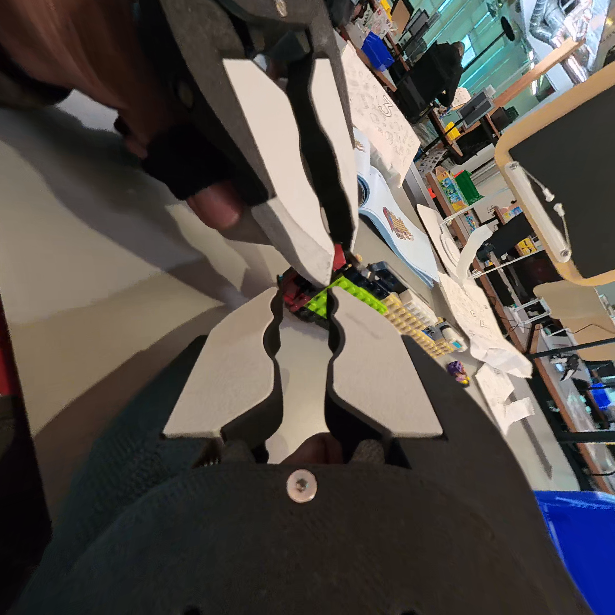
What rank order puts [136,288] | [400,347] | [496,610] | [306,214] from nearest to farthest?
[496,610]
[400,347]
[306,214]
[136,288]

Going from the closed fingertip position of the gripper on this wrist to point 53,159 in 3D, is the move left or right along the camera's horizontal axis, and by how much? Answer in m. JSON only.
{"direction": "left", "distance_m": 0.130}

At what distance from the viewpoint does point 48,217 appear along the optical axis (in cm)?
12.3

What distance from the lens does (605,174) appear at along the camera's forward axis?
17.61 inches

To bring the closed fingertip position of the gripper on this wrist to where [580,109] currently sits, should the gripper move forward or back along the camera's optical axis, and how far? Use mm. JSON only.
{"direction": "forward", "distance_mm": 312}

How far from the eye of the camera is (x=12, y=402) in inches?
3.84

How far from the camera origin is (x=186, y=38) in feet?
0.229

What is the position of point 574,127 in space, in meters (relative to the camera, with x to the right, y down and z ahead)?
(0.477, -0.323, 0.461)

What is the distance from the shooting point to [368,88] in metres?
0.417

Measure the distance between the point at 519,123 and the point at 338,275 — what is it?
62.9 centimetres

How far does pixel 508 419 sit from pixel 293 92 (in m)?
0.493

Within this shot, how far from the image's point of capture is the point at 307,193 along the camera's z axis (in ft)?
0.357

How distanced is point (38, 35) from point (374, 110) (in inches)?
17.30

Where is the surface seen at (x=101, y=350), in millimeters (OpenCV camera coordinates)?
(-93, 19, 116)

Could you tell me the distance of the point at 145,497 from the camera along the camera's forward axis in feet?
0.159

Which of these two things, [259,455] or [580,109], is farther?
[580,109]

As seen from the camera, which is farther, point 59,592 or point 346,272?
point 346,272

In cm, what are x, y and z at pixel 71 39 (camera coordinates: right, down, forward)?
(-8.1, -9.2, 8.9)

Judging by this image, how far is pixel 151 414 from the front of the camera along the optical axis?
67 millimetres

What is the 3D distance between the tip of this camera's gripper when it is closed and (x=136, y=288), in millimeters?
89

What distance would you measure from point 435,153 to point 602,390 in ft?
12.055

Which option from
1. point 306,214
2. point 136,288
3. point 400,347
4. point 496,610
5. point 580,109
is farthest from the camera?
point 580,109

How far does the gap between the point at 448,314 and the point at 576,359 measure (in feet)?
5.952

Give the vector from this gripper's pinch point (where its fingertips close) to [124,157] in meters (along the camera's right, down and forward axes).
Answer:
(-0.112, -0.084, 0.015)

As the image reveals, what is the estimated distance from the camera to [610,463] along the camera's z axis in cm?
168.8

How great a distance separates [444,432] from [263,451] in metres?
0.112

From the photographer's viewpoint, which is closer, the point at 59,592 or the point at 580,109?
the point at 59,592
